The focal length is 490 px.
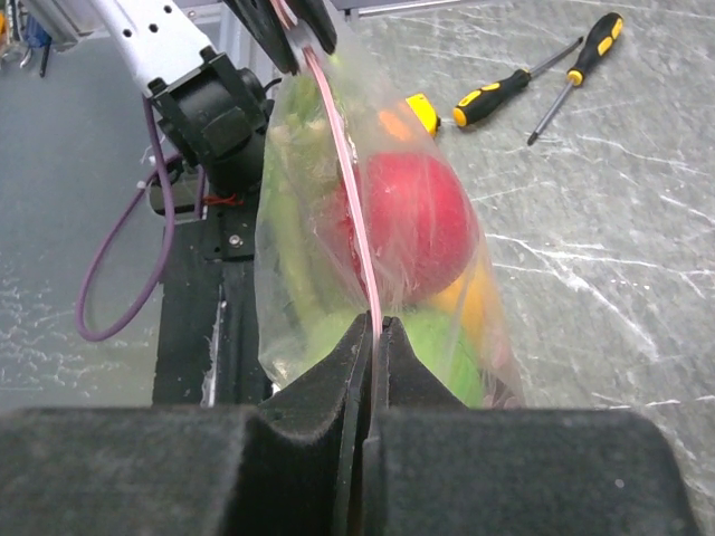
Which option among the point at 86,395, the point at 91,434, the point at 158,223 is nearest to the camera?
the point at 91,434

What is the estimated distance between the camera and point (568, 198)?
0.47m

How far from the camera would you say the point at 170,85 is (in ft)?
1.25

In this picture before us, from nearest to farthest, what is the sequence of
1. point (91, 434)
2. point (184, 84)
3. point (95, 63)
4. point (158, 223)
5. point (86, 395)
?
point (91, 434)
point (184, 84)
point (86, 395)
point (158, 223)
point (95, 63)

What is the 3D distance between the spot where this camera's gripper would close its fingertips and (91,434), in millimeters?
118

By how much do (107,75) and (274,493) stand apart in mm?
709

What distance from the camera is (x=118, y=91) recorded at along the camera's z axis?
61.2 centimetres

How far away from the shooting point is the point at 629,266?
427 mm

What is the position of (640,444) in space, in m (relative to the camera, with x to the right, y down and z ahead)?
(0.019, 0.012, 0.031)

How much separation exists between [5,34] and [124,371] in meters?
0.53

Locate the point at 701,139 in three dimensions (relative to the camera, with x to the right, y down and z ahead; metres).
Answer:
(0.358, -0.135, 0.473)

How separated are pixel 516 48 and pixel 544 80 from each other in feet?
0.20

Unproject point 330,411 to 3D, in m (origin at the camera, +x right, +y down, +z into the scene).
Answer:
(-0.004, 0.023, 0.078)

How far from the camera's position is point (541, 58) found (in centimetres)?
54.8

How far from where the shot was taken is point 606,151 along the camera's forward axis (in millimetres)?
483

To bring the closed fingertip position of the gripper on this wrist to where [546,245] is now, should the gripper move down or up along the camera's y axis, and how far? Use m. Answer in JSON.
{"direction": "up", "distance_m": 0.040}

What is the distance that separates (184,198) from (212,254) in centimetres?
7.8

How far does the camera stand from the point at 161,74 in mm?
378

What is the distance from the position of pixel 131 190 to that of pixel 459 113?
0.36m

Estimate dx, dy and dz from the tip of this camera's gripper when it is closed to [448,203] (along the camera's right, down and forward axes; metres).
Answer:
(0.033, -0.046, 0.057)

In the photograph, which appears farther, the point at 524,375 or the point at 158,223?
the point at 158,223

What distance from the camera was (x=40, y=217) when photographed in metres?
0.55

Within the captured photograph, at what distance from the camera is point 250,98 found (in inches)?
16.16

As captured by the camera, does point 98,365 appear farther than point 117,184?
No

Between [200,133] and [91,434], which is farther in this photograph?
[200,133]

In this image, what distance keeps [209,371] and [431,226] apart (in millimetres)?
308

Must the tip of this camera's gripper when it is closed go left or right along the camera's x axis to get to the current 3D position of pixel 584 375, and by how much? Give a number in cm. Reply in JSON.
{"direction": "right", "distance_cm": 18.5}
